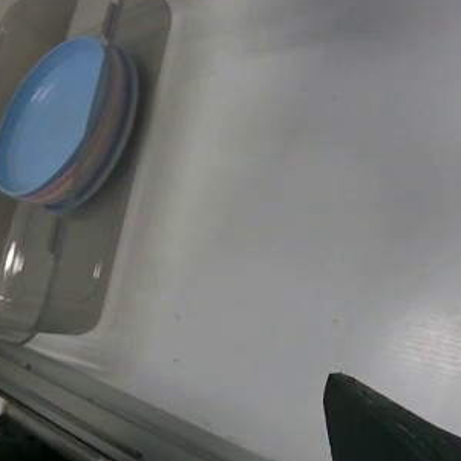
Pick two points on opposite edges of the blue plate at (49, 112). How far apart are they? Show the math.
Real size ≈ 19.4 cm
Edge pixels: (9, 194), (91, 38)
Apparent size = √((91 − 9)² + (194 − 38)²) = 176 px
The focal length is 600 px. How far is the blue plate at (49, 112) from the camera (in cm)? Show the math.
Distance = focal length × real size / apparent size = 600 × 19.4 / 176 = 66.1 cm
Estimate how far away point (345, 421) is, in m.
0.131
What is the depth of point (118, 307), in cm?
60.8
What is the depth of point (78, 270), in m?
0.615
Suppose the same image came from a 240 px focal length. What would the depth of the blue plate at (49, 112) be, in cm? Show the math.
Distance = focal length × real size / apparent size = 240 × 19.4 / 176 = 26.5 cm
